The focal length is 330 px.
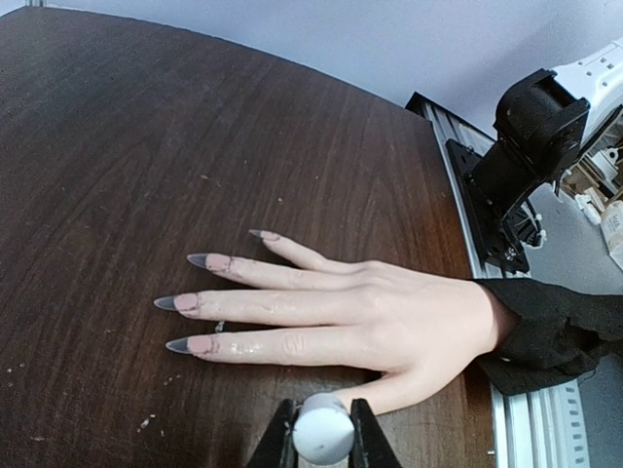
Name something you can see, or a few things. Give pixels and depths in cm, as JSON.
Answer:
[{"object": "dark wooden table", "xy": [146, 146], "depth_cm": 20.8}, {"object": "black sleeve", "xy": [550, 327], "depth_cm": 18.0}, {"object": "pale round cap", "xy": [323, 429], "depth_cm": 7.2}]

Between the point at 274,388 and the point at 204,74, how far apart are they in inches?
11.88

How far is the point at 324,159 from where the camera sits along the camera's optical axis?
0.900 feet

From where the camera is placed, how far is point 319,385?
158mm

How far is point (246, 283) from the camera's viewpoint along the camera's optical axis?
0.535ft

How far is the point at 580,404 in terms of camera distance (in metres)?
0.210

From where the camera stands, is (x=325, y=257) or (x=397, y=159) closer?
(x=325, y=257)

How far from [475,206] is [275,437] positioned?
30.7 centimetres

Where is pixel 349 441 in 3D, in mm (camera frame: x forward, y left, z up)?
(70, -7, -48)

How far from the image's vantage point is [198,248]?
7.04 inches

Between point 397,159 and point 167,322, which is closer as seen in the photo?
point 167,322

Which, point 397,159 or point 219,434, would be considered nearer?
point 219,434

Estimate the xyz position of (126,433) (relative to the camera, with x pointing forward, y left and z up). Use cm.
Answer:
(10.8, 8.4, -8.2)

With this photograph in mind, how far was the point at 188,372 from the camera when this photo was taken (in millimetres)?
137

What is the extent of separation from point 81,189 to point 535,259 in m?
0.423

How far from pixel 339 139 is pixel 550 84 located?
0.710 feet

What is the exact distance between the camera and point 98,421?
0.348 feet

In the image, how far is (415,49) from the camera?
0.406 metres
